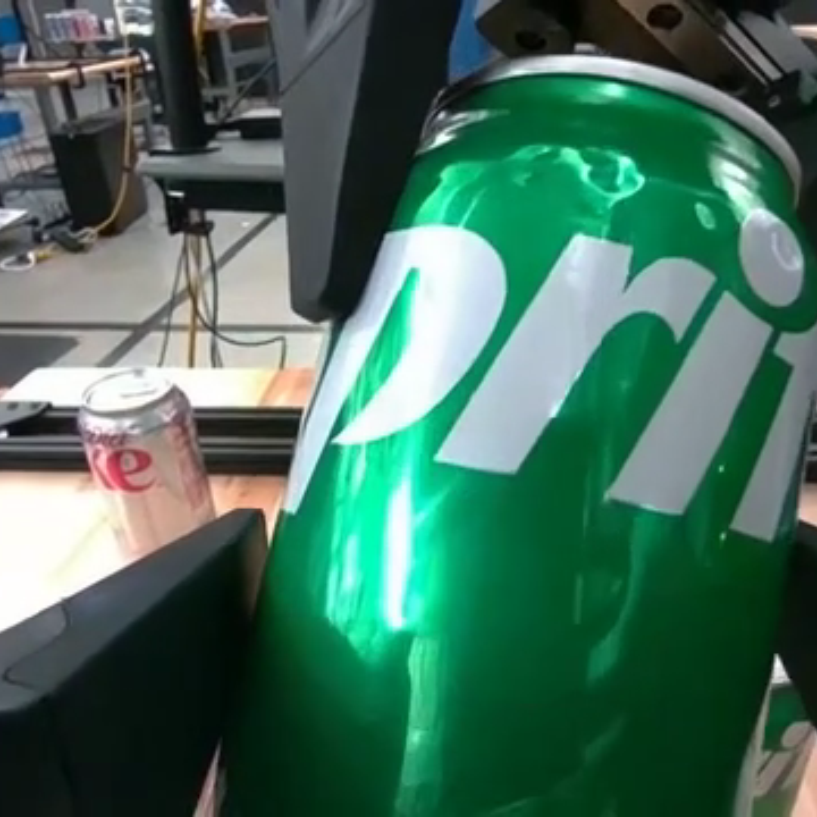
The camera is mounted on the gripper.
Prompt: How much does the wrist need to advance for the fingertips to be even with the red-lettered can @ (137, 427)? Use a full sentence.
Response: Ignoring sideways offset, the red-lettered can @ (137, 427) is ahead of the fingertips along the gripper's axis by 30.1 centimeters.

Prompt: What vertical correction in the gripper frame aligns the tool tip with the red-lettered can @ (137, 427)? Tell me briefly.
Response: The gripper should go 9.7 centimeters down.

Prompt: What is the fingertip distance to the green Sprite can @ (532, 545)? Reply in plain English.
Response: Distance from the fingertips to the green Sprite can @ (532, 545): 4.3 centimeters.

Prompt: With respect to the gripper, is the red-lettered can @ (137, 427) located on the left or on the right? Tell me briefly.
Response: Measured against the claw, the red-lettered can @ (137, 427) lies left.

